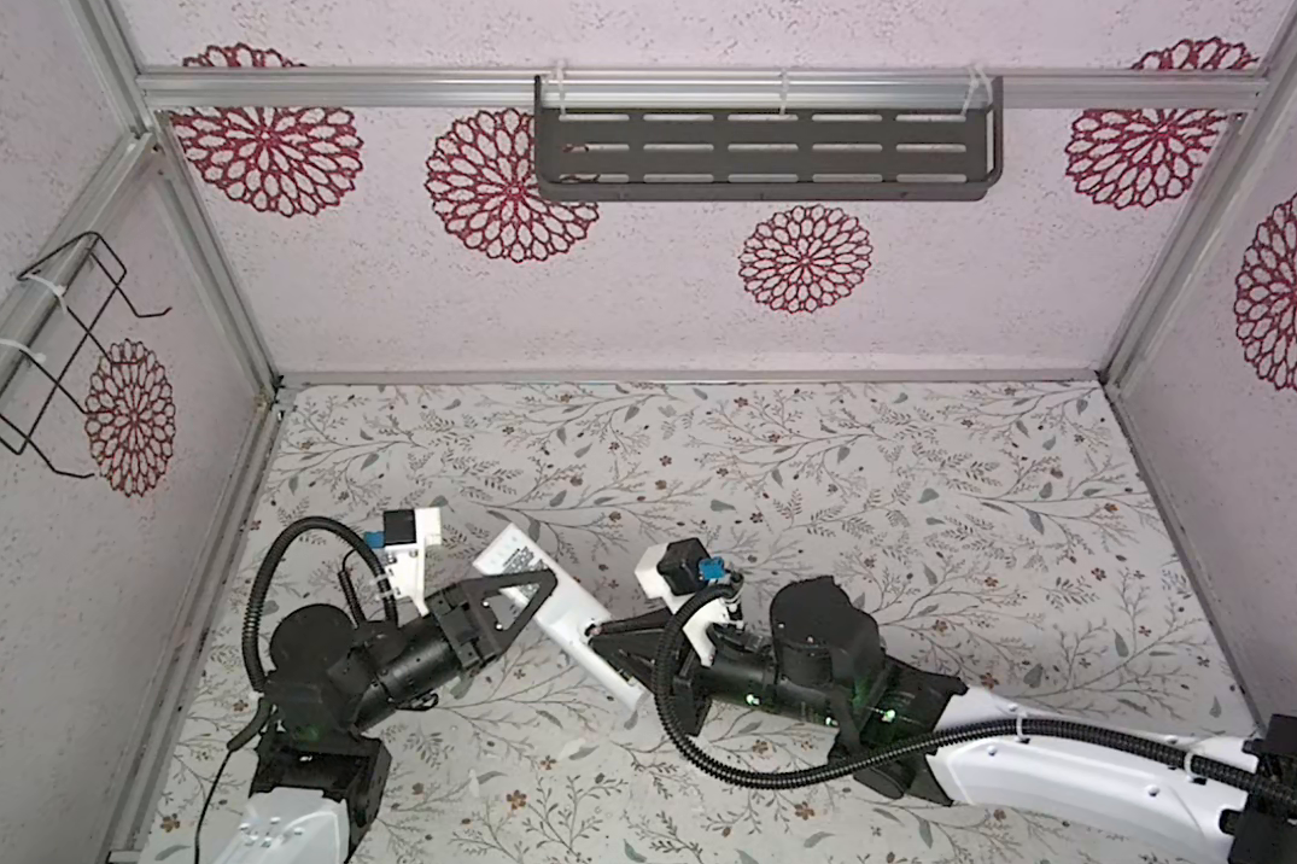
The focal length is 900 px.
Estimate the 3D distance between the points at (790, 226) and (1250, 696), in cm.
74.7
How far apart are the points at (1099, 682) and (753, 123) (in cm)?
70.8
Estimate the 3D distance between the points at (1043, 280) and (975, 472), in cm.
26.8
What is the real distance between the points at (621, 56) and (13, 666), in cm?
81.4
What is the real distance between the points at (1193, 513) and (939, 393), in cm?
34.3
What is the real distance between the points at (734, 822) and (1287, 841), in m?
0.512
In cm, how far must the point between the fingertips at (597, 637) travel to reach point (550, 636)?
4.0
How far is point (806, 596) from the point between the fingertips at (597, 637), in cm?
20.1
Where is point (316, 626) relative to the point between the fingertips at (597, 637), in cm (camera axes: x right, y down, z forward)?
-18.7, -3.0, -11.4
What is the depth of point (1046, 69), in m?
0.950
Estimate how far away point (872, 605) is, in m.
1.011
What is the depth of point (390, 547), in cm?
72.1
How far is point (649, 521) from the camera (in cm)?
108.8
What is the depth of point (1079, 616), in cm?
100.4
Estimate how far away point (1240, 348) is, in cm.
103.8
